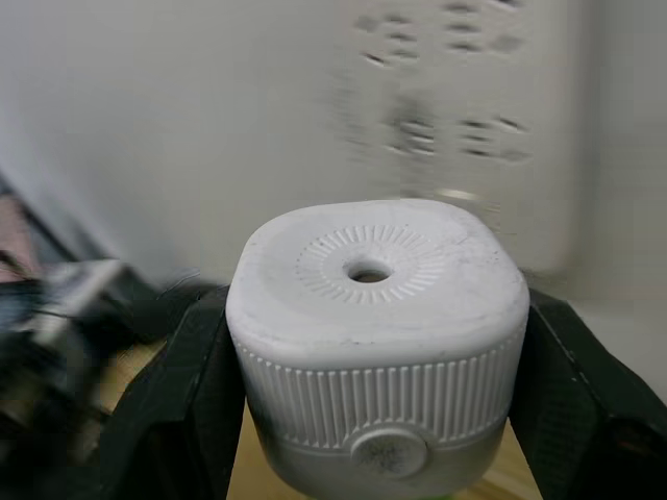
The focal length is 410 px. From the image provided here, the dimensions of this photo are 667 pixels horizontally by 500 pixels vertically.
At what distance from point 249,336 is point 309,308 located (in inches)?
0.43

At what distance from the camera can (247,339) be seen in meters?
0.066

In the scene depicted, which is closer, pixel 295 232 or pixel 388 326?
pixel 388 326

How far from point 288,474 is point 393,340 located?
39 mm

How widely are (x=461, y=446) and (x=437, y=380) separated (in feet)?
0.060

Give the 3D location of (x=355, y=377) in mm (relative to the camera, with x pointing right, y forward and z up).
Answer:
(3, 62, -20)

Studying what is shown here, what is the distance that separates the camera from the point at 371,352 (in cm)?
6.1

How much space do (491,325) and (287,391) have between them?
35 mm

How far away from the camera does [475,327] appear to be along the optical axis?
6.3 cm

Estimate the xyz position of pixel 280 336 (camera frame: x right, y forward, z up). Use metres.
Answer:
(-0.008, 0.064, -0.014)

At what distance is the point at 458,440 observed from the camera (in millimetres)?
70

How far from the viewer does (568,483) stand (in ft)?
0.210

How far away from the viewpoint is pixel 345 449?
2.79 inches

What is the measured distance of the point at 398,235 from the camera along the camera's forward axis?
92 millimetres

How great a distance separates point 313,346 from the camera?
6.2 cm

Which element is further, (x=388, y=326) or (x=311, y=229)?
(x=311, y=229)

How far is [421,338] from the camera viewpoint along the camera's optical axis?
2.43 inches

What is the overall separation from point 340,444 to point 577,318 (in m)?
0.048

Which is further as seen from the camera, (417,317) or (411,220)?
(411,220)

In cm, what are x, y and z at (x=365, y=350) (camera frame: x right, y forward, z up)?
(0.5, 6.1, -1.5)
